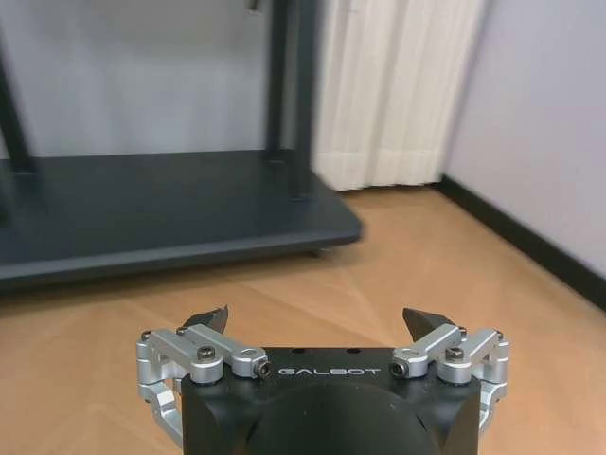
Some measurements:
- Tell me how far into the scene point column 294, row 191 sits, measured from the camera. I need it in m.
- The depth is 0.742 m.
- Distance between point column 169, row 72 and point column 99, row 346 please
I need it in m.
- They're about 0.625 m apart.
- Between point column 73, row 150 and point column 99, row 346, which is at greater depth?
- Point column 73, row 150 is further away.
- How far back from the lens is point column 400, row 40? I need it in m.
- Point column 400, row 40 sits about 0.822 m away.
